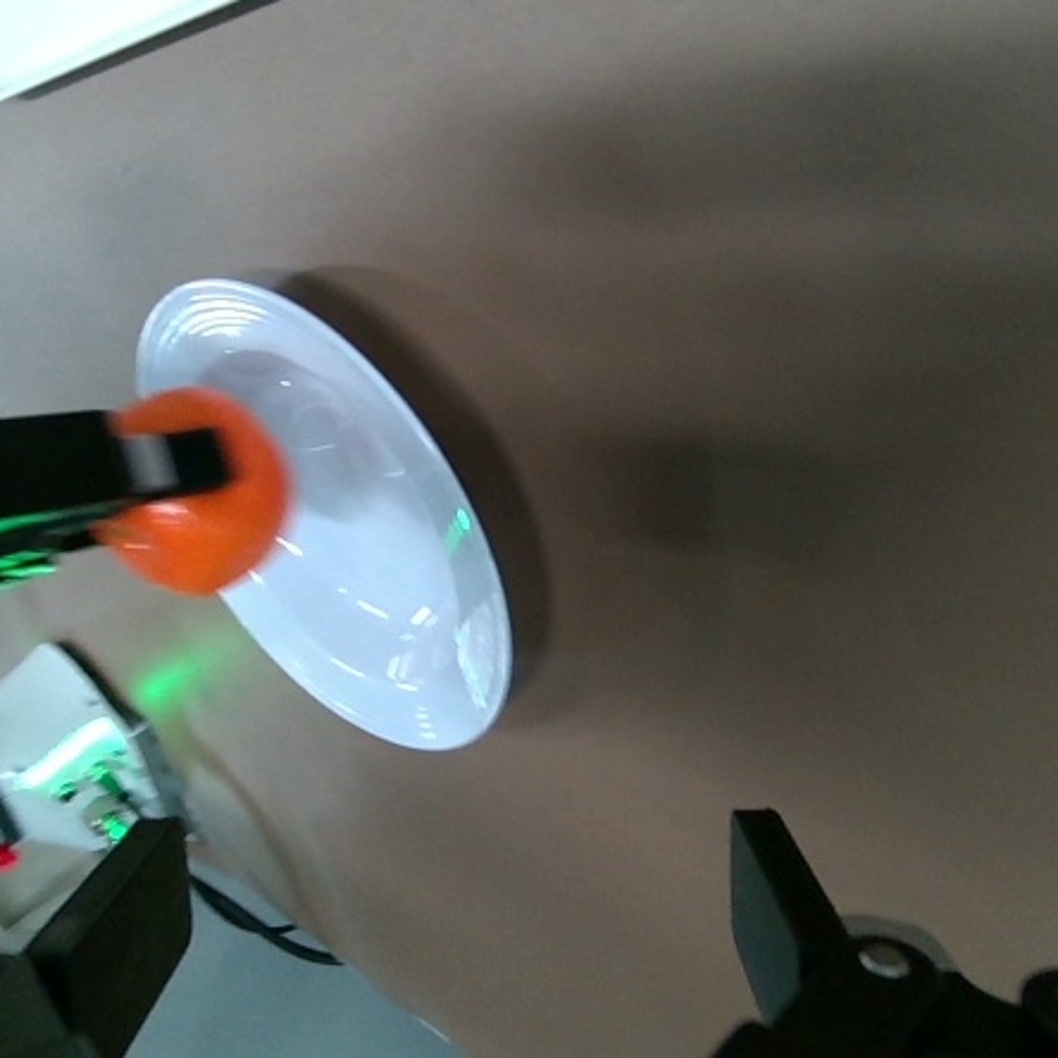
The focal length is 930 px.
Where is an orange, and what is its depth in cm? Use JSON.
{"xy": [203, 499], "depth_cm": 32.6}
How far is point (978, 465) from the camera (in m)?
0.223
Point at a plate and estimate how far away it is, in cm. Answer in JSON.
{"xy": [365, 570], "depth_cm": 41.0}
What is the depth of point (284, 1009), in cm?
78.4
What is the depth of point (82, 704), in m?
0.812
